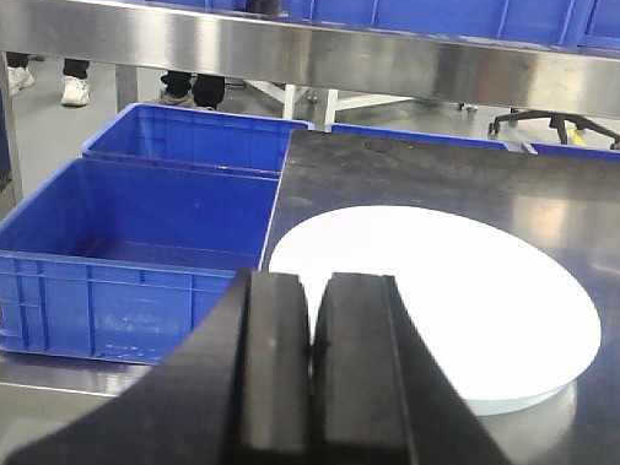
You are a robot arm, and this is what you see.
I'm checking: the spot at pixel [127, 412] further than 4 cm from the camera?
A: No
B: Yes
B
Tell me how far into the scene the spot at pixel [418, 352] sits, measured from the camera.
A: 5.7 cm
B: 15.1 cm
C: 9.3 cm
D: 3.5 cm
C
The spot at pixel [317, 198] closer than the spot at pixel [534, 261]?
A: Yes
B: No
B
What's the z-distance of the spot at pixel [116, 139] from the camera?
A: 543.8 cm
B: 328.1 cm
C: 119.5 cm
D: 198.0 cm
C
